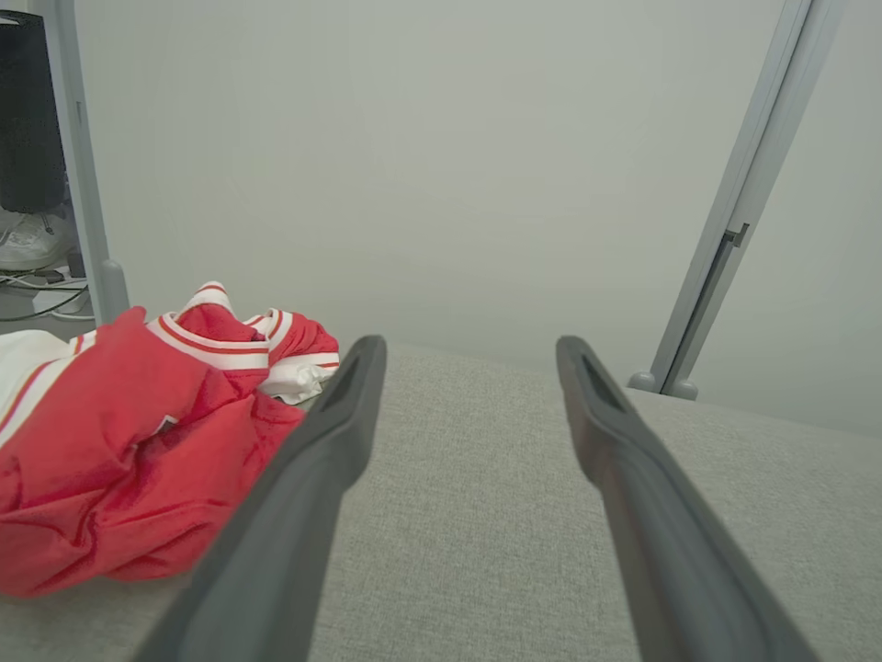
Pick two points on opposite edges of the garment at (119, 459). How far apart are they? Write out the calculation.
Physical span ≈ 17.2 cm
Edges: (10, 594), (235, 318)
Span in pixels = √((235 − 10)² + (594 − 318)²) = 356 px
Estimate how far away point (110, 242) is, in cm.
76.6
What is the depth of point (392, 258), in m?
0.708
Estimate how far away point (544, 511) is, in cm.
27.6
